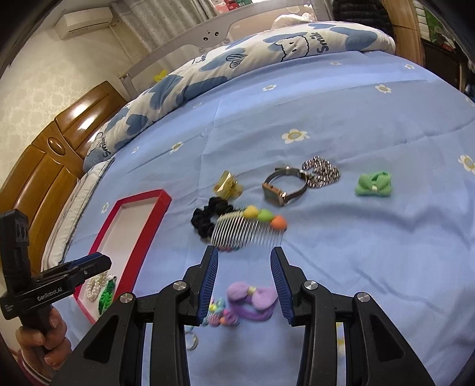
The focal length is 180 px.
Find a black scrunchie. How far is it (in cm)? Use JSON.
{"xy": [216, 205], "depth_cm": 24.0}
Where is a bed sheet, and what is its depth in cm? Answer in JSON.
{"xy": [371, 111], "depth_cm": 25.7}
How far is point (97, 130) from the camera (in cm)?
103.7
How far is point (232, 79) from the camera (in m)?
0.658
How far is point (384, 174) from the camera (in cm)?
16.9
